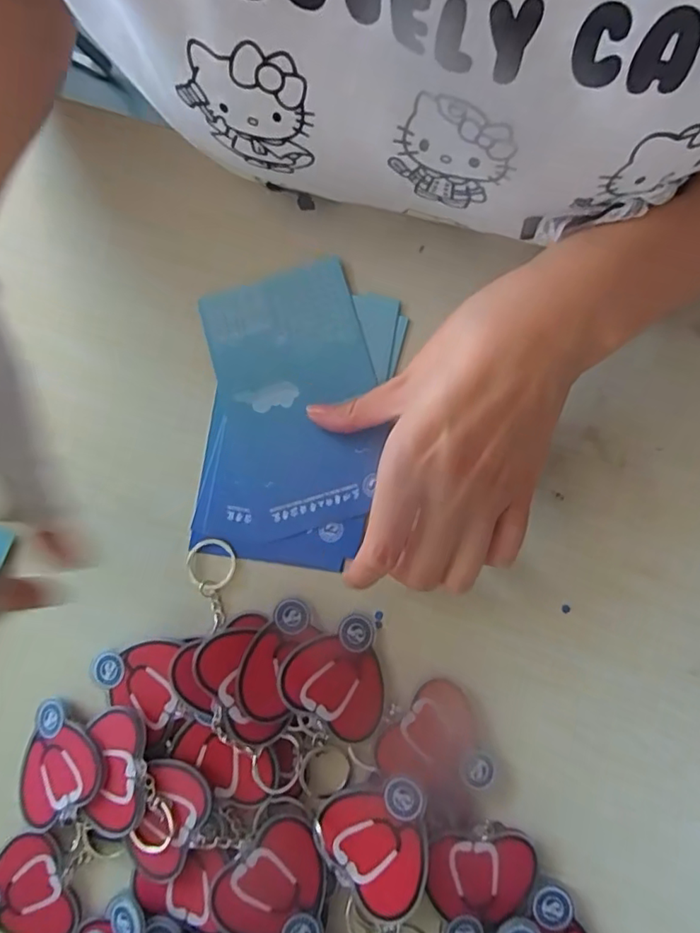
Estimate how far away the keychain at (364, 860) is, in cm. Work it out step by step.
Edge pixels: (392, 779), (392, 922)
True span ≈ 6.2 cm
Span in pixels = 922 - 779 = 143 px
Focal length ≈ 570 px
Depth = focal length * true span / span in pixels = 570 * 6.2 / 143 = 24.7 cm
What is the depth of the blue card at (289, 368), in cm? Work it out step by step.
Edge pixels: (323, 258), (311, 568)
True span ≈ 16.0 cm
Span in pixels = sqrt((323 - 311)^2 + (568 - 258)^2) = 310 px
Depth = focal length * true span / span in pixels = 570 * 16.0 / 310 = 29.4 cm
